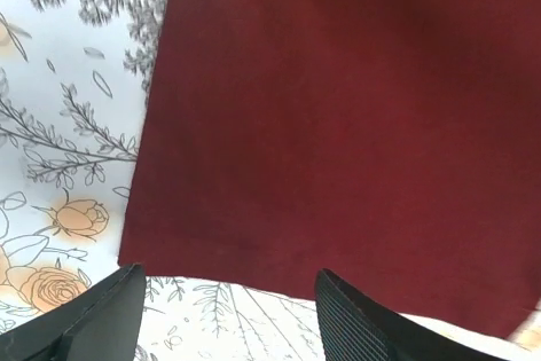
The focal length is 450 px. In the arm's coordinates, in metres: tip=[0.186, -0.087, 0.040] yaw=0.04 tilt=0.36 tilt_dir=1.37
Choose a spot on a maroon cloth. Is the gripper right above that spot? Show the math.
Maroon cloth: pixel (377, 114)
Where the gripper would land: (219, 231)
Gap right in the picture ~ 0.054 m
Gap up in the picture ~ 0.047 m
Picture right, in the arm's axes = (cos(yaw), sin(yaw)) = (cos(0.04), sin(0.04)) = (0.999, 0.040)
Picture up, in the arm's axes = (-sin(yaw), cos(yaw)) = (-0.040, 0.999)
Move = gap right * picture right + gap up * picture up = 0.054 * (0.999, 0.040) + 0.047 * (-0.040, 0.999) = (0.052, 0.049) m
Goal = tip + move = (0.186, -0.087) + (0.052, 0.049) = (0.238, -0.038) m
Length of the move = sqrt(0.052**2 + 0.049**2) = 0.071 m
Lined up (within 0.02 m)? 0.071 >= 0.02, so no
